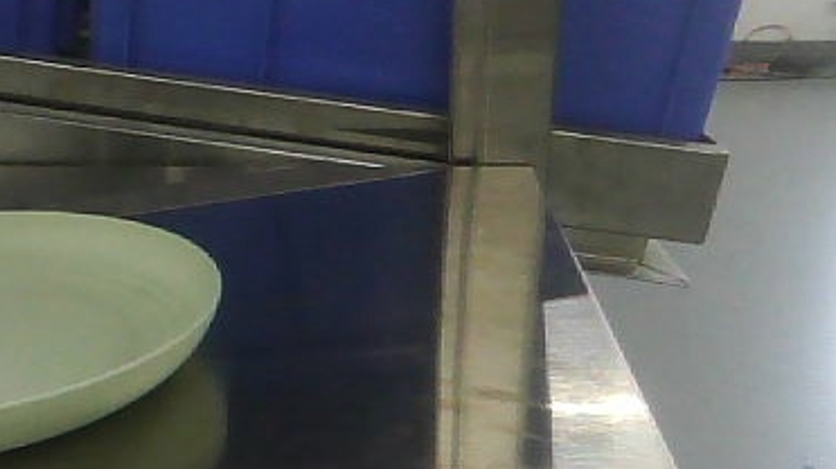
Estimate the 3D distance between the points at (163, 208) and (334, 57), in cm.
16.5
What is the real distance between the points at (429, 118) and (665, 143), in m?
0.171
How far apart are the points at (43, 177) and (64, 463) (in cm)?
42.2
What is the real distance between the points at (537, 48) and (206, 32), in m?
0.240
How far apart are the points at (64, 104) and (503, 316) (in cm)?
34.4
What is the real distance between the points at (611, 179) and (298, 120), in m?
0.225
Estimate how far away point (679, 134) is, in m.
0.806
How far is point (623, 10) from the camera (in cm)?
78.0
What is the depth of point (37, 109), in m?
0.785
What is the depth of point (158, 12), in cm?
79.9
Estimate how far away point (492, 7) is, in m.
0.697
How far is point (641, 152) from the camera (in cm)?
78.3
